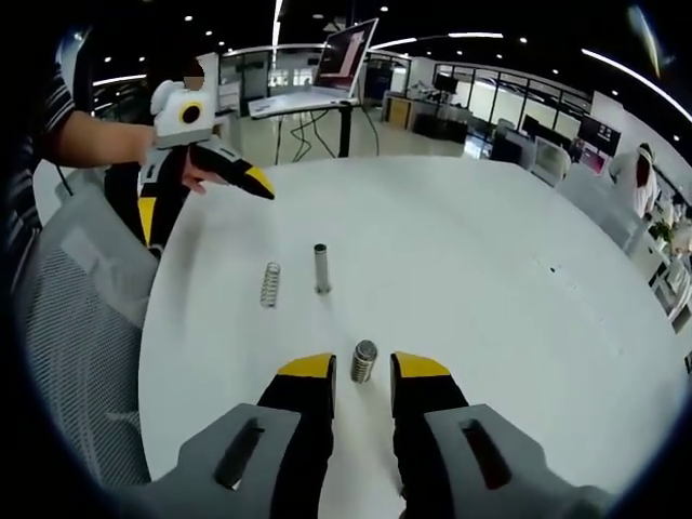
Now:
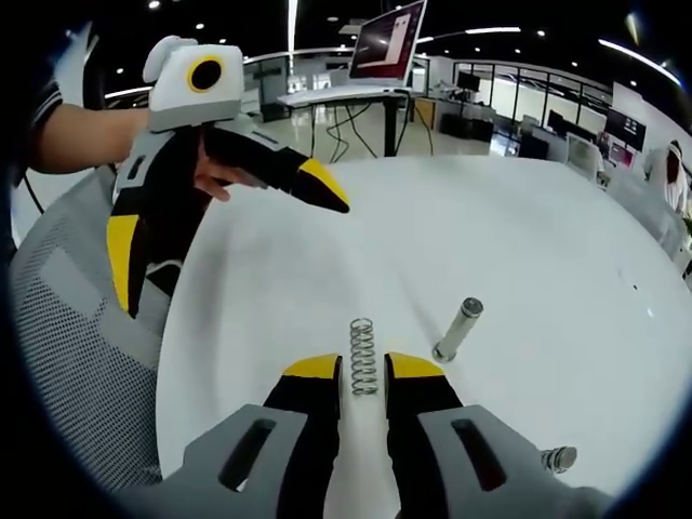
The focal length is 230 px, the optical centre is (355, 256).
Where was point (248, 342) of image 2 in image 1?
[208, 277]
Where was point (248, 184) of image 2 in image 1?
[215, 181]
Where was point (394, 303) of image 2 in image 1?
[297, 256]
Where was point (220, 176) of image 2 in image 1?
[198, 176]
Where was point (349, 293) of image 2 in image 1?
[272, 250]
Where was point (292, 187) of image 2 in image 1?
[243, 184]
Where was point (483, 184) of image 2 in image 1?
[407, 180]
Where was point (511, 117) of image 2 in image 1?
[488, 120]
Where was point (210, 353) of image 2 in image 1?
[184, 285]
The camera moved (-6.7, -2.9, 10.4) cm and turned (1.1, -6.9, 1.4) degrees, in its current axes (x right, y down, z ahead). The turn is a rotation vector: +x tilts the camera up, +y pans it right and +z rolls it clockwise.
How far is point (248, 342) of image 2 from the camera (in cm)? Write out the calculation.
In image 1: (208, 277)
Lens distortion: too large to triangulate
Depth by eye ≈ 14.8 cm
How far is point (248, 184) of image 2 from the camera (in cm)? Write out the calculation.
In image 1: (215, 181)
Lens distortion: too large to triangulate
Depth by eye ≈ 18.8 cm
